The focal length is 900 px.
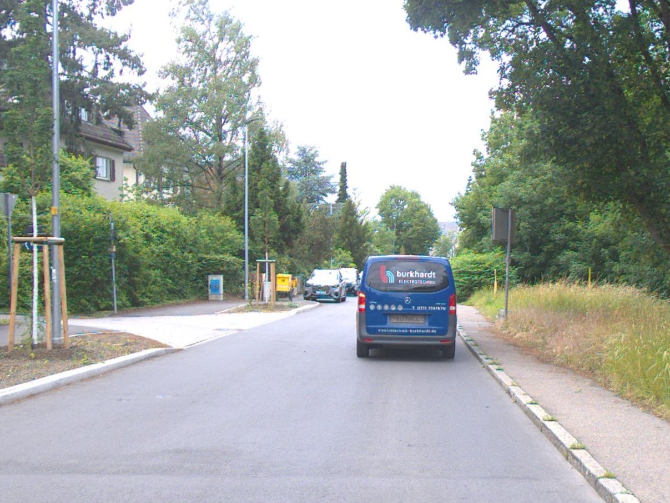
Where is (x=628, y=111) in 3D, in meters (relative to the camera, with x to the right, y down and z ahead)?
(6.82, -3.10, 20.41)

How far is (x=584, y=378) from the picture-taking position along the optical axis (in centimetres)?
1320

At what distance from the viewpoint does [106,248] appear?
30132 millimetres

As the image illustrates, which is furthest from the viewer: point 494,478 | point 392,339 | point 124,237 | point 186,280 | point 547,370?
point 186,280

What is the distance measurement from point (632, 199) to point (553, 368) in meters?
7.77

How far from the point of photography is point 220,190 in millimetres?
50952

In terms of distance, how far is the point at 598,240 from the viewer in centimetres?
4421

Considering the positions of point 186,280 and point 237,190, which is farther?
point 237,190

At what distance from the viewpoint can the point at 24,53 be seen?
14990 mm

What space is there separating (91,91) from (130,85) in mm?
3444

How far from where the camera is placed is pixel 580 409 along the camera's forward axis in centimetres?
962

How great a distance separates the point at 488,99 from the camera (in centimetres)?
2503

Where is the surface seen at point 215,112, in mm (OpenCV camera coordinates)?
(-6533, -7263, 50287)

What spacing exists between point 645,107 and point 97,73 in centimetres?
3146

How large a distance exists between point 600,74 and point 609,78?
70.0 inches

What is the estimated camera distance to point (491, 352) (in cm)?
1716

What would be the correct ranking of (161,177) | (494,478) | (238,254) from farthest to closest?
(161,177)
(238,254)
(494,478)

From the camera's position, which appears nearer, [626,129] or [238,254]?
[626,129]

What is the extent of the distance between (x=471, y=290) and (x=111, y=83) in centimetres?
2064

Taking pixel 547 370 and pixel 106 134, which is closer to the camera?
pixel 547 370

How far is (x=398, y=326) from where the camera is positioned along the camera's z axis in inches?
620

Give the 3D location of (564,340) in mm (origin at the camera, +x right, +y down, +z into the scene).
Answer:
(4398, 1630, 16845)

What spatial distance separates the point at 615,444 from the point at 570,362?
7.94 m
